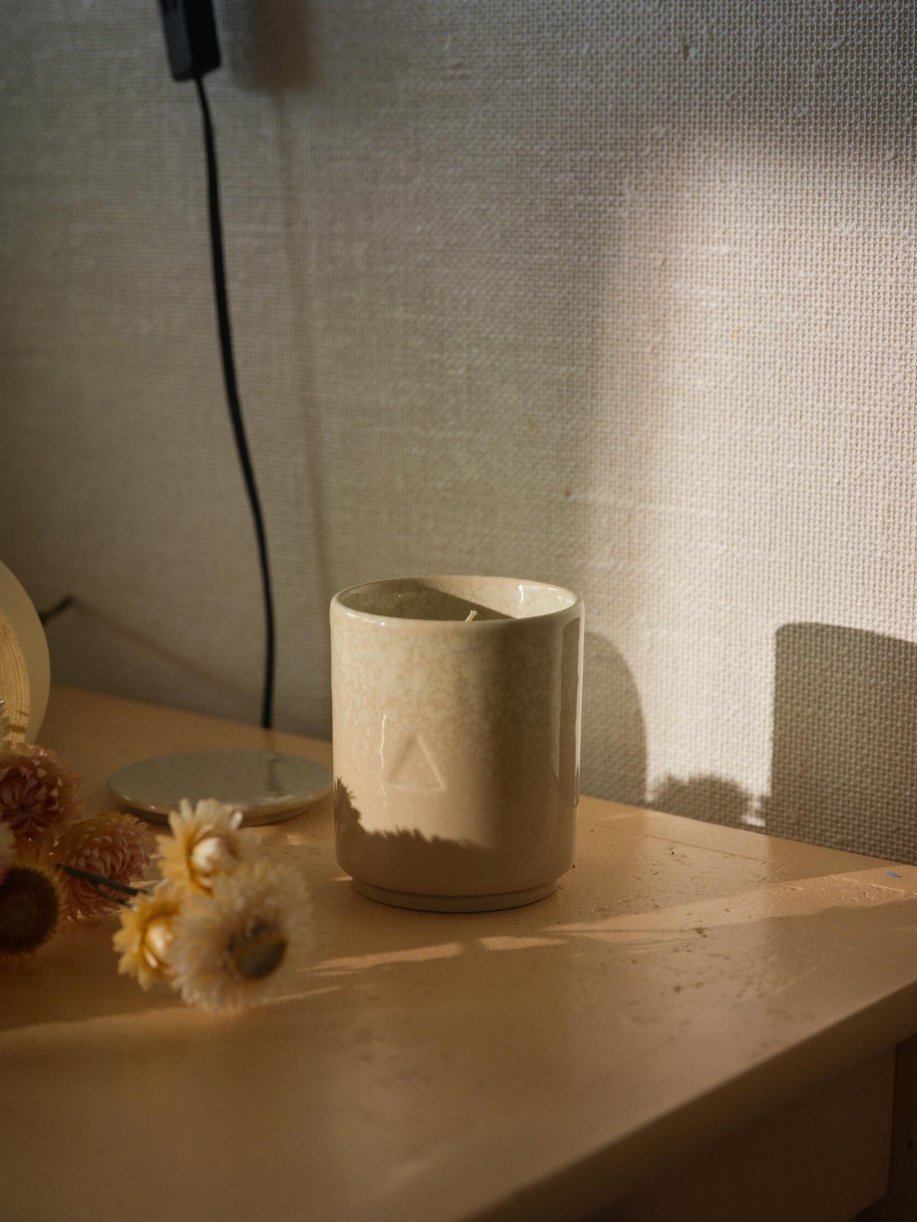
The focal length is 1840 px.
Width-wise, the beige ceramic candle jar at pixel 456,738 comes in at 3.0 in.
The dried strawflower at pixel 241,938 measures 1.8 in across.
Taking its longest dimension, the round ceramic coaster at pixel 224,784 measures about 3.2 in.
